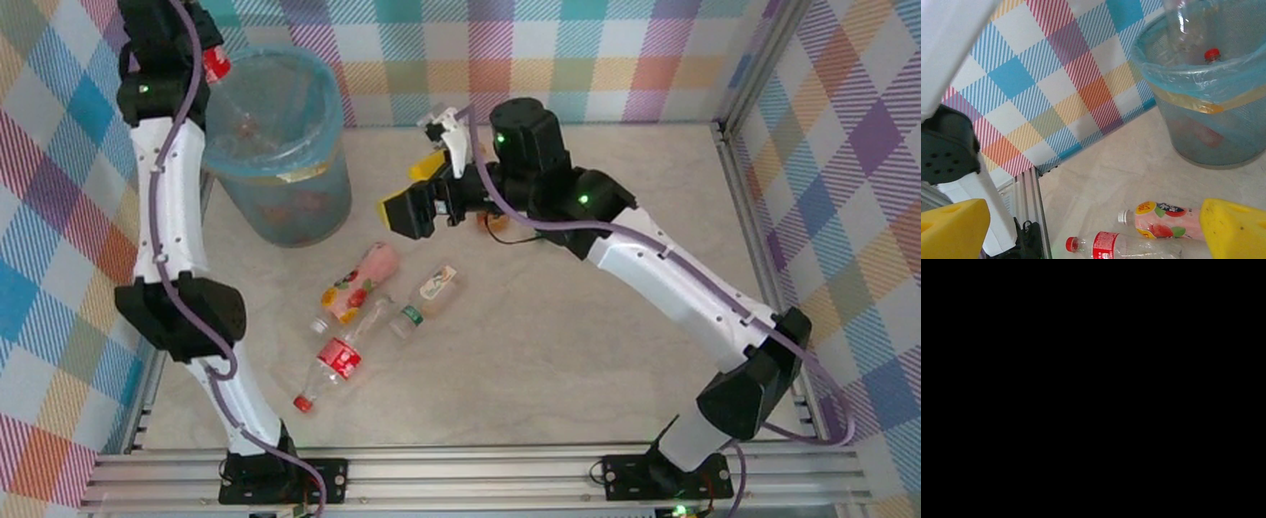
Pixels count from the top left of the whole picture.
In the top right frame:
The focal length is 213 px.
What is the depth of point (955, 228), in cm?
7.2
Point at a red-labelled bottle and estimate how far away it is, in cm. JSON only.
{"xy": [1109, 249], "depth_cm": 39.1}
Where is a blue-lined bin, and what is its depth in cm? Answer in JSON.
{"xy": [1206, 97], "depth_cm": 29.8}
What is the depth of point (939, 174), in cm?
25.4
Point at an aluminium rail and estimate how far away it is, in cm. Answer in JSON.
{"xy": [1029, 205], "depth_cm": 62.6}
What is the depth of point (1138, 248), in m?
0.385
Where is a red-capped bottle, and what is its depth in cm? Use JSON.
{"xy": [1212, 54], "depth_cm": 47.5}
